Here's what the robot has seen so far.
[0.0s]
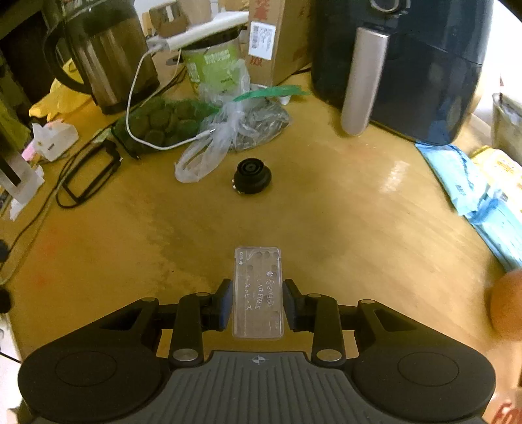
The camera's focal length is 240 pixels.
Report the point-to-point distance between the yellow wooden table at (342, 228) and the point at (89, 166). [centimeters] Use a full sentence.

Measured in 3D, the distance from the yellow wooden table at (342, 228) to the point at (89, 166) is 39.3 centimeters.

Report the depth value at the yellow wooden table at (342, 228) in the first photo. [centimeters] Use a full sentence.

The yellow wooden table at (342, 228) in the first photo is at a depth of 23.2 centimeters.

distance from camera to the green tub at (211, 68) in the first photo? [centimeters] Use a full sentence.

The z-distance from the camera to the green tub at (211, 68) in the first photo is 31.8 centimeters.

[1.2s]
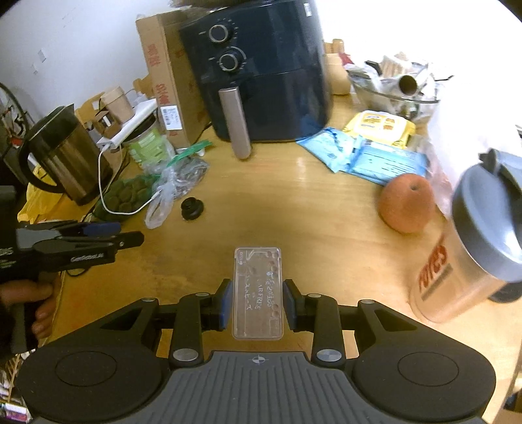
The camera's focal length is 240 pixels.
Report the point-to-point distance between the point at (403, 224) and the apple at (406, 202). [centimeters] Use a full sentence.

The apple at (406, 202) lies at a distance from the point at (403, 224) of about 3.1 centimeters.

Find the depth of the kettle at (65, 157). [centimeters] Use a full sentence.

The kettle at (65, 157) lies at roughly 46.2 centimeters from the camera.

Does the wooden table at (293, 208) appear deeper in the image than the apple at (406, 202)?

Yes

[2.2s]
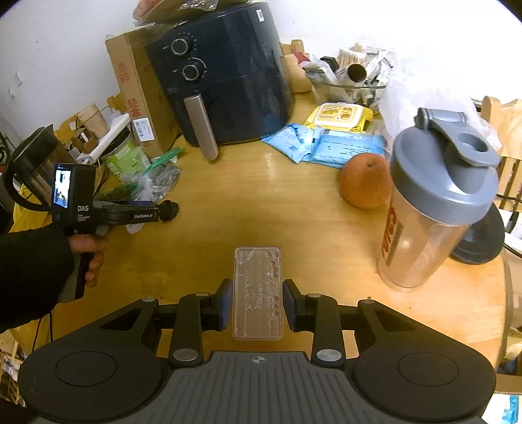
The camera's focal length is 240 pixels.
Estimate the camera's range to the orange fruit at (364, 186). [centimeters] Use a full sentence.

The orange fruit at (364, 186) sits 29.6 centimeters from the camera.

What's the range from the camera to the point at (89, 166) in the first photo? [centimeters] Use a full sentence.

The depth of the point at (89, 166) in the first photo is 33.1 centimeters.

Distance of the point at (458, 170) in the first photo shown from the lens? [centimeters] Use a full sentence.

By my estimate, the point at (458, 170) in the first photo shown is 23.2 centimeters from the camera.

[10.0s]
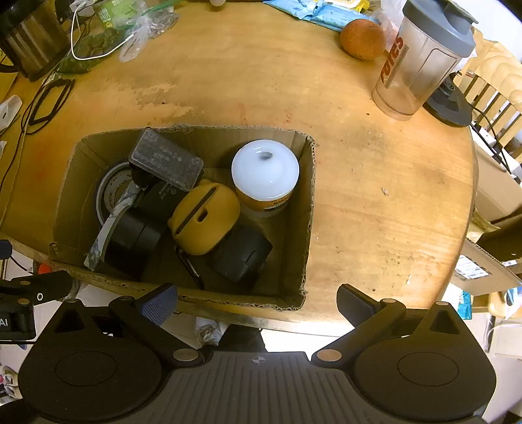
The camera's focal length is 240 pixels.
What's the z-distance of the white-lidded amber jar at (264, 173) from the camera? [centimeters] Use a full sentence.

Relative to the camera, the white-lidded amber jar at (264, 173) sits at a depth of 19.2 centimeters.

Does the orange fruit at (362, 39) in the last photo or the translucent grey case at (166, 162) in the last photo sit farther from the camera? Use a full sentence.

Seen from the camera, of the orange fruit at (362, 39) in the last photo and the translucent grey case at (166, 162) in the last photo the further one is the orange fruit.

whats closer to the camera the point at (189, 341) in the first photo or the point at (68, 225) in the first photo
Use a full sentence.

Looking at the point at (189, 341) in the first photo and the point at (68, 225) in the first photo, what sits nearer the lens is the point at (189, 341) in the first photo.

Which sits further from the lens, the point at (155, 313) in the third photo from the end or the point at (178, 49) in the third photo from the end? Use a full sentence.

Of the point at (178, 49) in the third photo from the end and the point at (155, 313) in the third photo from the end, the more remote from the camera is the point at (178, 49) in the third photo from the end.

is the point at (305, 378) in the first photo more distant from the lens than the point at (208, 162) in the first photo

No

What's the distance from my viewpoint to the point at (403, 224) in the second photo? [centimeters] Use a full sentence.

The distance from the camera to the point at (403, 224) in the second photo comes out to 27.2 centimeters.

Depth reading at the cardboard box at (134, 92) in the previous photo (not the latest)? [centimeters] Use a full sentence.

The camera is separated from the cardboard box at (134, 92) in the previous photo (not the latest) by 40.7 centimeters.

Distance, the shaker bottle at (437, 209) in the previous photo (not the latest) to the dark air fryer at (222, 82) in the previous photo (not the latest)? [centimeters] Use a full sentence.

Measured point to point, the shaker bottle at (437, 209) in the previous photo (not the latest) and the dark air fryer at (222, 82) in the previous photo (not the latest) are 40.3 centimeters apart.

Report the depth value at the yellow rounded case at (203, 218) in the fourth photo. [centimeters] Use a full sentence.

The distance between the lens and the yellow rounded case at (203, 218) in the fourth photo is 21.2 centimeters.

